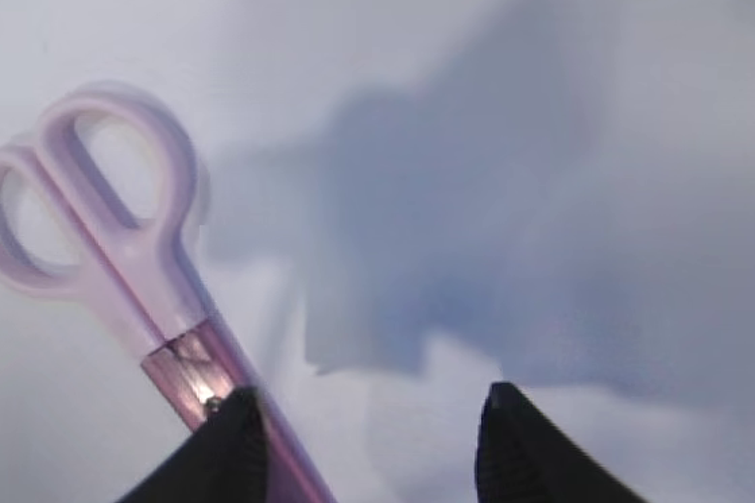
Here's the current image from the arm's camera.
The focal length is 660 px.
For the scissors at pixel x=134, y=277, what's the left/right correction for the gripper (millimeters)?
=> 53 millimeters to the left.
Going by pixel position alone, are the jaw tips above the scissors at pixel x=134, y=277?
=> No.
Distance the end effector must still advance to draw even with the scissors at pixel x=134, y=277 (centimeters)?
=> The scissors at pixel x=134, y=277: 3.9 centimeters.
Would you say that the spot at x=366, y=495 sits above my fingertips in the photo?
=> No.
